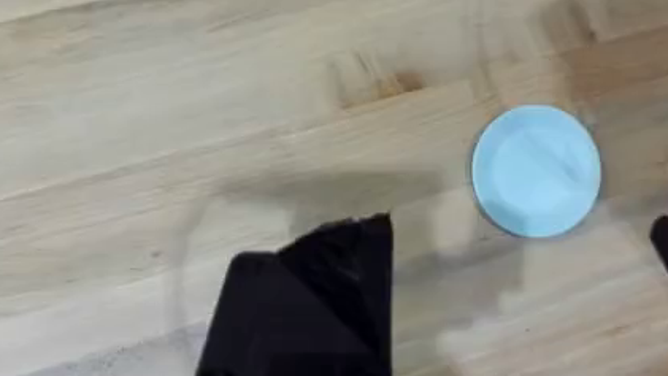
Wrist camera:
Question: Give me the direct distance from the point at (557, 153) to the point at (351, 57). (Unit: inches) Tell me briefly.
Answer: roughly 7.8 in

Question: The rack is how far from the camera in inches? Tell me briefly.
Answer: No rack in view, so I can't say.

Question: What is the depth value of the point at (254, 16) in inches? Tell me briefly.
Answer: Maybe 19.5 in.

